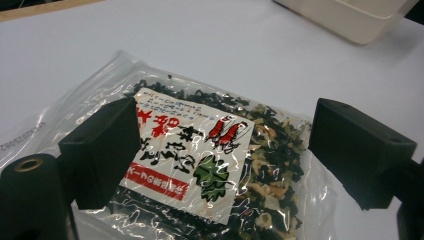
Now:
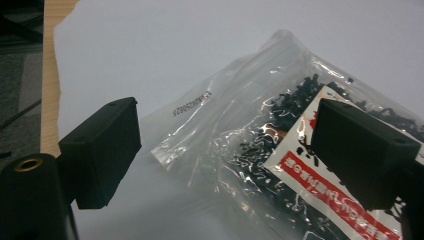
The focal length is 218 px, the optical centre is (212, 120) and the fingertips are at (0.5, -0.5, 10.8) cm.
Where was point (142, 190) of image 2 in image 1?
out of view
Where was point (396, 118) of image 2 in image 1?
[203, 96]
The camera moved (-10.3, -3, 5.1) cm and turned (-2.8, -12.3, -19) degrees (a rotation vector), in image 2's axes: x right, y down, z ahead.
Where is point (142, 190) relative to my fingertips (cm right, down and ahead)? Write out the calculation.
In image 1: out of view, so can't triangulate
Depth ≈ 13.1 cm
Right of the camera = (x - centre x) × depth / focal length = (142 - 212) × 13.1 / 218 = -4.2 cm
Down from the camera = (y - centre y) × depth / focal length = (190 - 120) × 13.1 / 218 = 4.2 cm
From the fingertips = (right, down, depth) - fingertips = (-4.2, 4.2, 13.1) - (0.5, -0.5, 10.8) = (-4.7, 4.7, 2.3) cm
If I closed now, would that point be between the fingertips? no
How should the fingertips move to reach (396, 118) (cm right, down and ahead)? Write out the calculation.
In image 1: (203, 96)
Lens distortion: small
Corrected for the turn = (203, 96) rotated by (2.8, 12.3, 19) degrees = (260, 91)
Parallax in x = 260 - 396 = -136 px
Pixels from centre = 260 - 212 = 48 px
Depth = (focal length × move right - pixels from centre × move ahead) / parallax = (218 × (-10.3) - 48 × 5.1) / (-136) = (-2245.4 - 244.8) / (-136) = -2490.2 / (-136) = 18.3 cm
Right of the camera ≈ 15.7 cm
Down from the camera ≈ -0.2 cm
From the fingertips = (right, down, depth) - fingertips = (15.7, -0.2, 18.3) - (0.5, -0.5, 10.8) = (15.2, 0.3, 7.5) cm
If I closed now, would that point be between the fingertips? no
